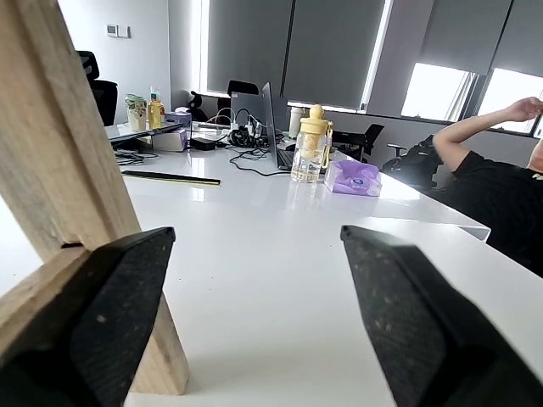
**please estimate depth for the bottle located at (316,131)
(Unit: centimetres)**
63.7 centimetres

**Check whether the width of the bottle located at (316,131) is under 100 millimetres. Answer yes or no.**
yes

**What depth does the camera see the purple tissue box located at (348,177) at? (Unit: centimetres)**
62.4 centimetres

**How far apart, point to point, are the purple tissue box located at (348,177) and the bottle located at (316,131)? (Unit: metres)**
0.139 metres

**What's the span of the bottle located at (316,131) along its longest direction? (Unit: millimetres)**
185 millimetres

